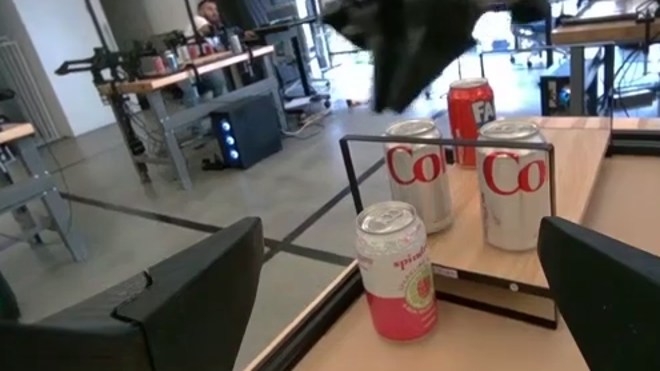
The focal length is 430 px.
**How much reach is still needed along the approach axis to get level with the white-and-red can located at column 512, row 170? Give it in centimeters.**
27.0

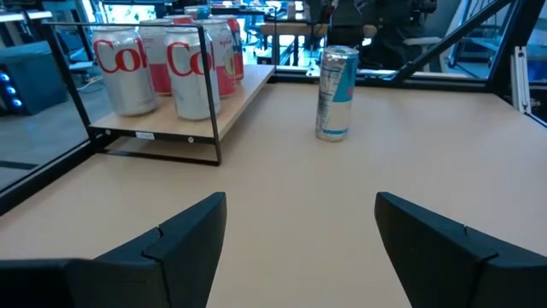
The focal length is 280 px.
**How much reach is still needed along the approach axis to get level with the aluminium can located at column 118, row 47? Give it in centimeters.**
29.7

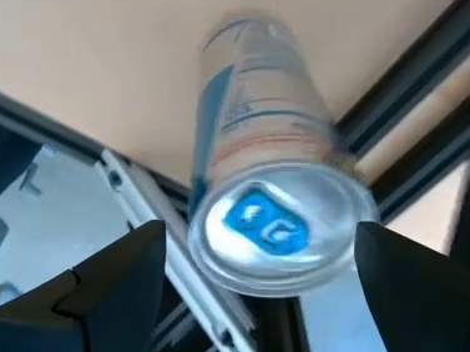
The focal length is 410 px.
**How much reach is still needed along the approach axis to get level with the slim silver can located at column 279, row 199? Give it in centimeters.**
0.6

